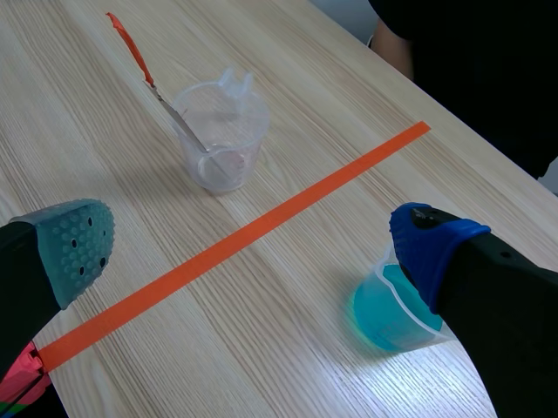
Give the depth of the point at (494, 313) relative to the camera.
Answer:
It's about 73 mm away.
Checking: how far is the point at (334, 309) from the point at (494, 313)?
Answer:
273 mm
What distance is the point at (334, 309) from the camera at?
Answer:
Maybe 334 mm.
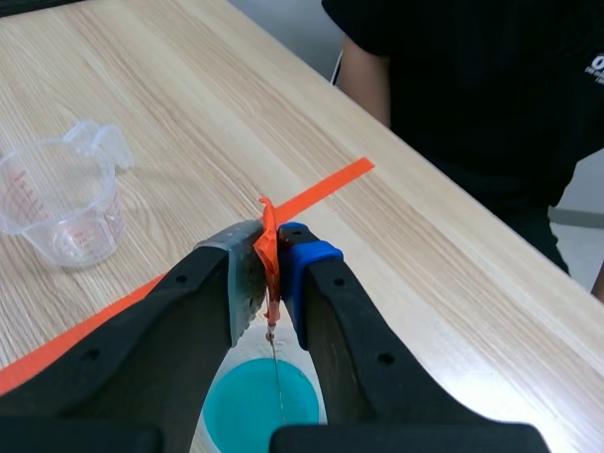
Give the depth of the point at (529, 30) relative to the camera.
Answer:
It's about 438 mm away.
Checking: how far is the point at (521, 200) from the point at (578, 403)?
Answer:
368 mm
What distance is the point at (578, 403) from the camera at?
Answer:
Maybe 338 mm.
